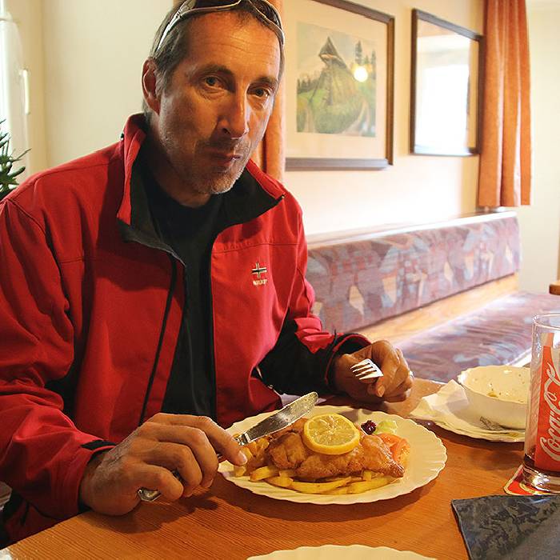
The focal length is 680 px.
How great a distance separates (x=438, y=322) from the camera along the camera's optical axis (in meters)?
3.63

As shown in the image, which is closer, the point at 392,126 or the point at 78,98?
the point at 78,98

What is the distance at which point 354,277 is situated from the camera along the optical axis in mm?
2783

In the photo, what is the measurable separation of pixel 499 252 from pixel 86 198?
3429mm

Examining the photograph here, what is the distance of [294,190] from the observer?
117 inches

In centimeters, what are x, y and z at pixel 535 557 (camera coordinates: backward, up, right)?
(-72, -29, 27)

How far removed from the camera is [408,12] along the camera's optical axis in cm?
360

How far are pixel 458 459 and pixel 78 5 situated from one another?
2.25 meters

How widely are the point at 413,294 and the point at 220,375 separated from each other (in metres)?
2.05

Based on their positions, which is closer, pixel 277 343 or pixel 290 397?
pixel 277 343

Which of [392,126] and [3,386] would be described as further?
[392,126]

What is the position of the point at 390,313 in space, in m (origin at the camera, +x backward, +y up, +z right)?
(-3.08, -0.15, 0.50)

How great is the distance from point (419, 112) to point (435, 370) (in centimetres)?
165

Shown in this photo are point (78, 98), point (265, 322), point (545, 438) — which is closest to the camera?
point (545, 438)

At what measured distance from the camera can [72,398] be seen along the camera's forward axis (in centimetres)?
122

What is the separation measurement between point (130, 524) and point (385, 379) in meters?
0.57

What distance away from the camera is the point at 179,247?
4.39 feet

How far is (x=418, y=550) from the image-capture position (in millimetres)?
758

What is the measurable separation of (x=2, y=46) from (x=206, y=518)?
2.19m

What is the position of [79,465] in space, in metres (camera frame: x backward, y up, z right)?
(-0.91, -0.25, -0.27)

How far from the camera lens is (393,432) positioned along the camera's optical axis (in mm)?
1086

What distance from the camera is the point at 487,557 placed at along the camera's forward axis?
73 centimetres

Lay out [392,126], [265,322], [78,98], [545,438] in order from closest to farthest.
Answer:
1. [545,438]
2. [265,322]
3. [78,98]
4. [392,126]
